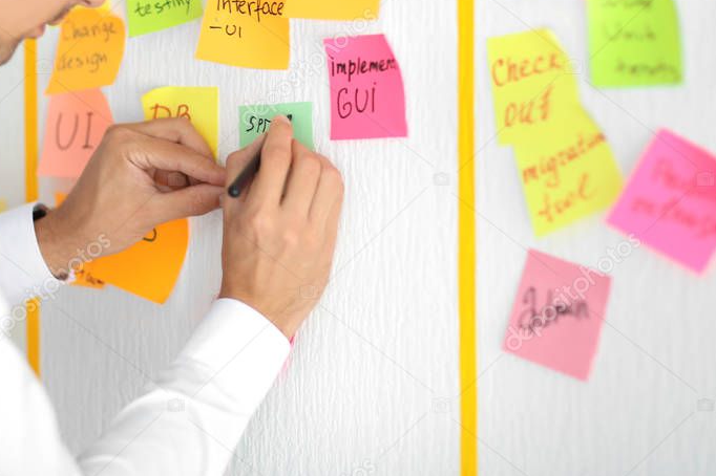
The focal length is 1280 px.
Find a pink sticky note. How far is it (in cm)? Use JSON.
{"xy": [676, 201], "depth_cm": 81.4}
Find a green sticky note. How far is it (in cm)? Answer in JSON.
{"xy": [633, 31], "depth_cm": 82.9}
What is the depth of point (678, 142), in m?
0.817
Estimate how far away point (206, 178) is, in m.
0.898
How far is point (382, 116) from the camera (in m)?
0.880
